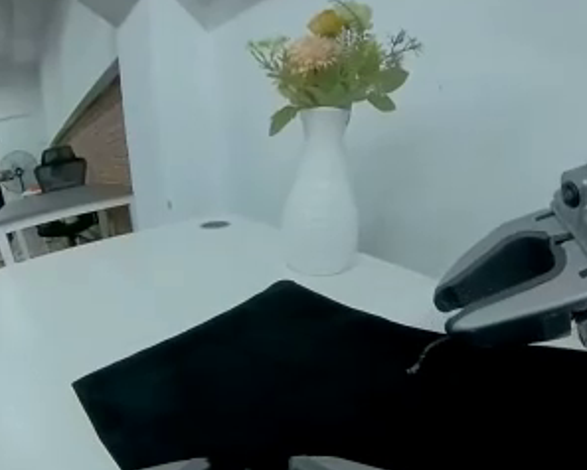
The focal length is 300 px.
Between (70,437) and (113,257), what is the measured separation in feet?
1.22

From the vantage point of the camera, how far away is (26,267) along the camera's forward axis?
0.42 meters

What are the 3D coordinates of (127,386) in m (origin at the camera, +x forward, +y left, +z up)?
(0.177, 0.121, -0.106)

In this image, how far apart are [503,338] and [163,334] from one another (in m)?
0.27

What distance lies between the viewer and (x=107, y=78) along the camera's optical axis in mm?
1553

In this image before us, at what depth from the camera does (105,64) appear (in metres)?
1.49

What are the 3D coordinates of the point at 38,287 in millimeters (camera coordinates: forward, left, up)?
(341, 370, -57)

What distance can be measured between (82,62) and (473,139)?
2534 mm

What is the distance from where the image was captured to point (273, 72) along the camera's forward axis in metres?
0.32

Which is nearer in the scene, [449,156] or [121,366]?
[121,366]

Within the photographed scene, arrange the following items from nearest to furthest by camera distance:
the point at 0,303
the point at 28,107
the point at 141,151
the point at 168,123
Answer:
1. the point at 0,303
2. the point at 168,123
3. the point at 141,151
4. the point at 28,107

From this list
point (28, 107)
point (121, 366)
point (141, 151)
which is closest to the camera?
point (121, 366)

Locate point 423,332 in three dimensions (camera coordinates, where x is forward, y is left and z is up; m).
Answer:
(0.268, -0.127, -0.088)

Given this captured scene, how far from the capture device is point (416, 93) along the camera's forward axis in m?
0.56

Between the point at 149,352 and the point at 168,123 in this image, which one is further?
the point at 168,123

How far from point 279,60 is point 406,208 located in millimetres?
395

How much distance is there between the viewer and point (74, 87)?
82.77 inches

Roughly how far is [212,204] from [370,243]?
604 mm

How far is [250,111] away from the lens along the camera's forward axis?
2.893ft

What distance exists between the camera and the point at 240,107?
904mm

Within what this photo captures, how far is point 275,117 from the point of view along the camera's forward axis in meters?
0.42

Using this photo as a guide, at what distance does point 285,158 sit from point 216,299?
22.26 inches
